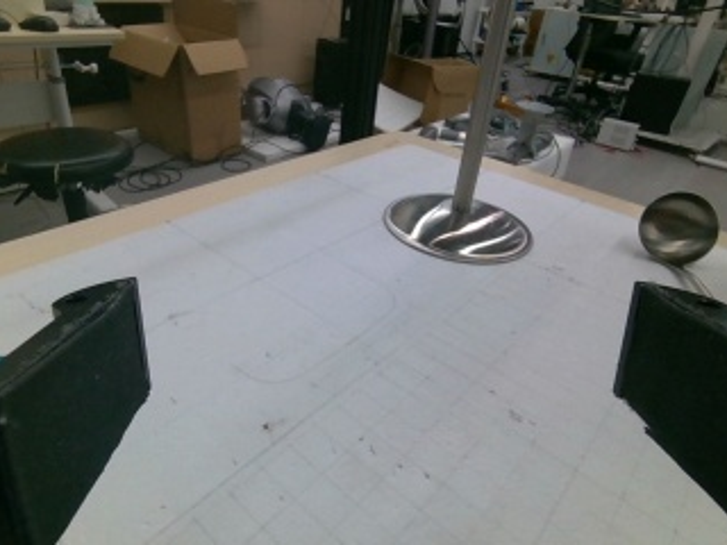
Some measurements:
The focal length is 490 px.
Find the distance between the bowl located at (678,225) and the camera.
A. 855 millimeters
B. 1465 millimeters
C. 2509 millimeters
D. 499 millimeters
D

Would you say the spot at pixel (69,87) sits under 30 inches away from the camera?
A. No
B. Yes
A

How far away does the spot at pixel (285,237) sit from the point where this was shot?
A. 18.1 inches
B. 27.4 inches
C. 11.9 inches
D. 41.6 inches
A

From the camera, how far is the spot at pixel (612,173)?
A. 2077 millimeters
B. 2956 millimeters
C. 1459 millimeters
B

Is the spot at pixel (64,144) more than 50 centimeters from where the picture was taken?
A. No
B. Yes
B

